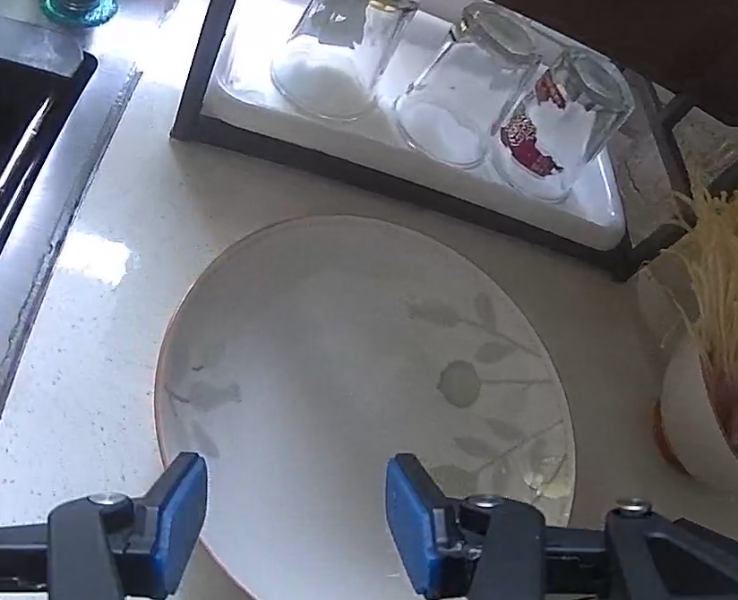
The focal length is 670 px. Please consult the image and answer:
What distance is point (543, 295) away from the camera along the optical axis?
1.262 feet

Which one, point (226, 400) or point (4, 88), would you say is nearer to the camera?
point (226, 400)

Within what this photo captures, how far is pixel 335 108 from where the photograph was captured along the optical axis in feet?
1.20

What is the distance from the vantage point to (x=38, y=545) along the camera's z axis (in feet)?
0.28

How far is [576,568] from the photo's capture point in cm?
9.6

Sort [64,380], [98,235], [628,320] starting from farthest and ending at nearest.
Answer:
1. [628,320]
2. [98,235]
3. [64,380]

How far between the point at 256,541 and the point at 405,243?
0.487 feet

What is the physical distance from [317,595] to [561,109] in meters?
0.29

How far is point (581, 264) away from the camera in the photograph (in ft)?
1.36

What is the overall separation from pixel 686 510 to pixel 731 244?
6.36 inches

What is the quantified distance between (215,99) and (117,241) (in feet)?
0.30

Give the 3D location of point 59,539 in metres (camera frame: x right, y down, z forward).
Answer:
(-0.042, 0.033, 0.081)

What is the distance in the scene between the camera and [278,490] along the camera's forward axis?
0.859 feet

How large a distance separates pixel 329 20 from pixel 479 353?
198 mm

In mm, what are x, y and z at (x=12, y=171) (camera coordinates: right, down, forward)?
(-173, -64, 291)

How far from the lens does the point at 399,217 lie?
0.36m

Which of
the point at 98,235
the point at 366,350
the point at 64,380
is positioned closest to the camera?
the point at 64,380

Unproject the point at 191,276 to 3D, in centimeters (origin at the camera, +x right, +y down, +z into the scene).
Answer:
(-7.9, -1.1, 29.3)

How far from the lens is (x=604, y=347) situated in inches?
15.30

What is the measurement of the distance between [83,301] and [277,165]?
129mm

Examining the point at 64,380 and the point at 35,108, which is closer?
the point at 64,380

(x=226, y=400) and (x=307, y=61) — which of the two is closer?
(x=226, y=400)

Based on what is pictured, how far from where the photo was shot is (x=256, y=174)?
0.34 metres
